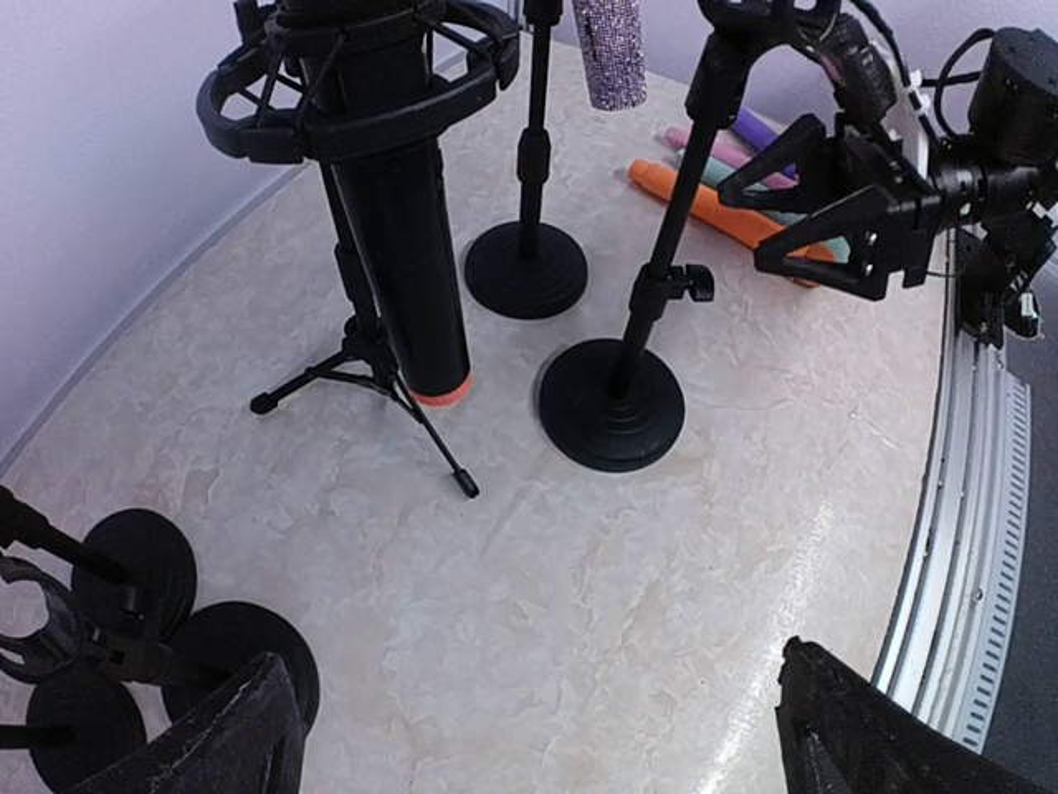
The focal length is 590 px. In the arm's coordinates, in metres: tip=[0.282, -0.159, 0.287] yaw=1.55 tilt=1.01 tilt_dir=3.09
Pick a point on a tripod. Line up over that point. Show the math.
Tripod: pixel (366, 343)
Where the gripper would land: (516, 714)
Gap right in the picture ~ -0.101 m
Gap up in the picture ~ 0.228 m
Picture right, in the arm's axes = (cos(yaw), sin(yaw)) = (cos(1.55), sin(1.55)) = (0.021, 1.000)
Picture up, in the arm's axes = (-sin(yaw), cos(yaw)) = (-1.000, 0.021)
Move = gap right * picture right + gap up * picture up = -0.101 * (0.021, 1.000) + 0.228 * (-1.000, 0.021) = (-0.230, -0.096) m
Target = tip + move = (0.282, -0.159) + (-0.230, -0.096) = (0.052, -0.255) m
Distance to move = sqrt((-0.230)**2 + (-0.096)**2) = 0.249 m
Lined up already (within 0.02 m)? 0.249 >= 0.02, so no
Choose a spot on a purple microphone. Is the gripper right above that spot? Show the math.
Purple microphone: pixel (607, 23)
Where the gripper would land: (516, 714)
Gap right in the picture ~ 0.048 m
Gap up in the picture ~ 0.327 m
Picture right, in the arm's axes = (cos(yaw), sin(yaw)) = (cos(1.55), sin(1.55)) = (0.021, 1.000)
Picture up, in the arm's axes = (-sin(yaw), cos(yaw)) = (-1.000, 0.021)
Move = gap right * picture right + gap up * picture up = 0.048 * (0.021, 1.000) + 0.327 * (-1.000, 0.021) = (-0.326, 0.055) m
Target = tip + move = (0.282, -0.159) + (-0.326, 0.055) = (-0.044, -0.104) m
Distance to move = sqrt((-0.326)**2 + 0.055**2) = 0.331 m
Lined up (within 0.02 m)? 0.331 >= 0.02, so no
